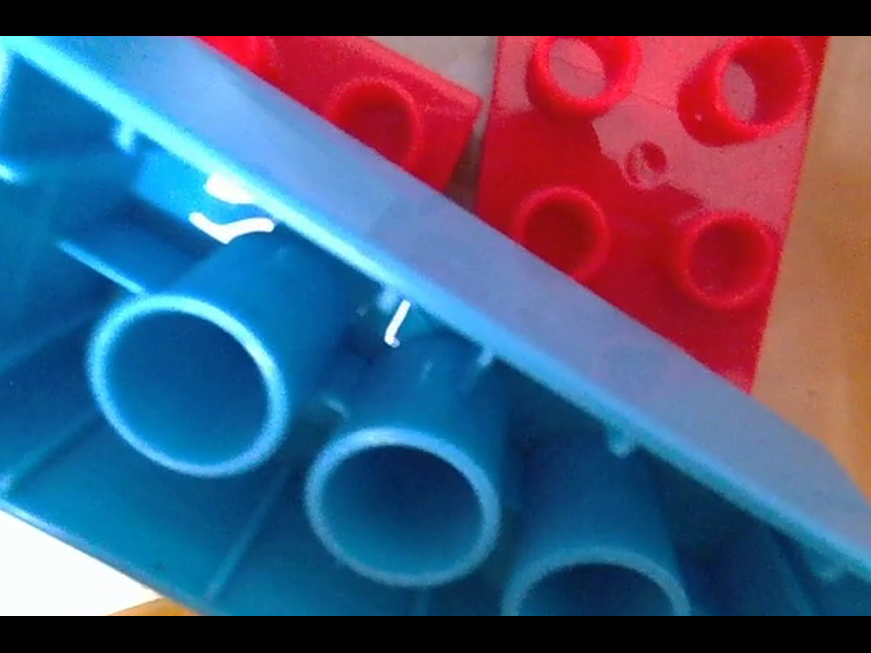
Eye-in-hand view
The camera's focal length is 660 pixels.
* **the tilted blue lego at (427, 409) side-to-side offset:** left: 0.003 meters
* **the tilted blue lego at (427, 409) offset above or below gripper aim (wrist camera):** up: 0.049 meters
